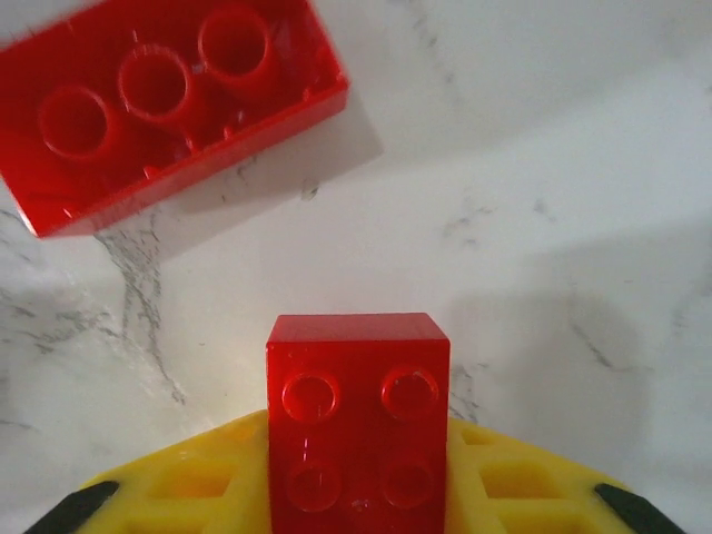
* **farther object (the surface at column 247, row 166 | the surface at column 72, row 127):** The surface at column 247, row 166.
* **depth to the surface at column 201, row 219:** 4.0 in.
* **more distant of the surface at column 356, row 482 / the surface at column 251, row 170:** The surface at column 251, row 170.
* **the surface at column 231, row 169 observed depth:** 4.0 in.
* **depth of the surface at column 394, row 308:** 4.3 in.
